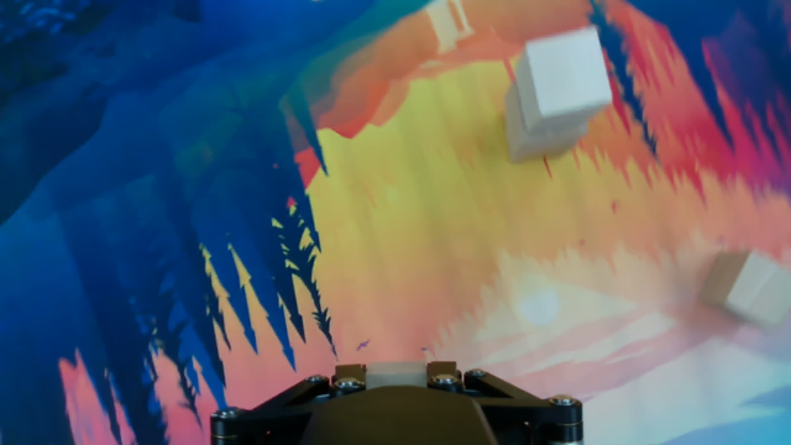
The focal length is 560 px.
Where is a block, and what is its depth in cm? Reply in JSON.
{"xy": [748, 282], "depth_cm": 28.4}
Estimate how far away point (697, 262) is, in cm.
31.4
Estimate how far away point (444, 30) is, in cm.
32.3
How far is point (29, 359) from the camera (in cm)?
32.1
